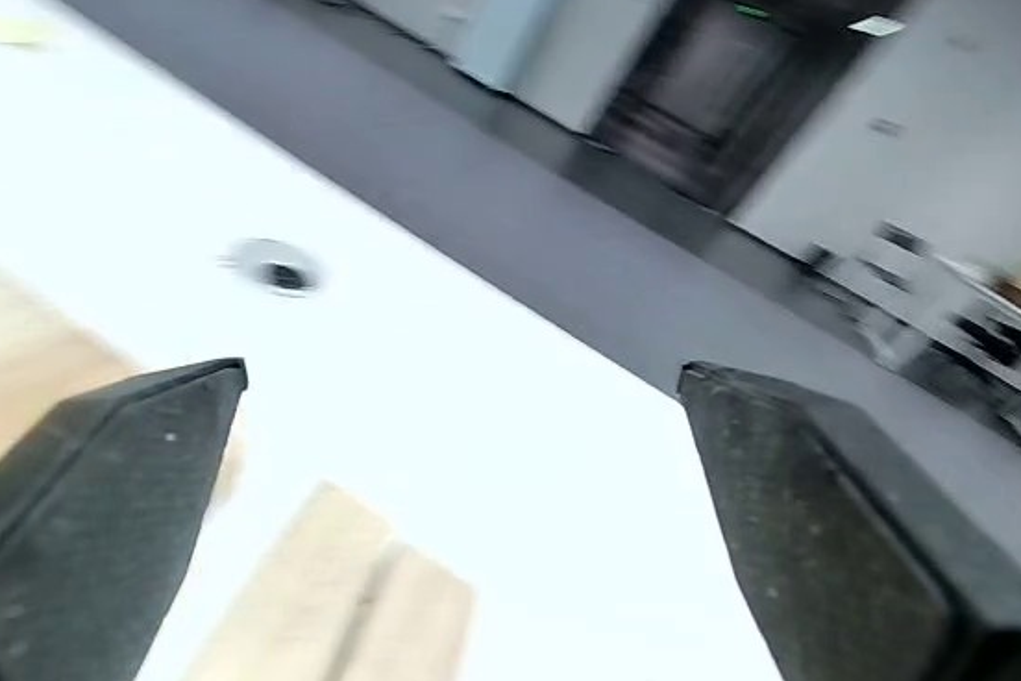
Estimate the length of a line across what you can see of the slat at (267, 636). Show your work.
Actual size ≈ 3.8 cm
Opposite edges: (230, 611), (328, 678)
Size in pixels = √((328 − 230)² + (678 − 611)²) = 119 px
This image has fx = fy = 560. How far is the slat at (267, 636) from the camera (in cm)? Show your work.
Depth = focal length × actual size ÷ size in pixels = 560 × 3.8 ÷ 119 = 17.9 cm
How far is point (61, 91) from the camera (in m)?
0.431
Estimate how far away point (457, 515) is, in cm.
25.8
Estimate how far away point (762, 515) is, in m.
0.073
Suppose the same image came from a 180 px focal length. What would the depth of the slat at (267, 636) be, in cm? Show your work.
Depth = focal length × actual size ÷ size in pixels = 180 × 3.8 ÷ 119 = 5.7 cm
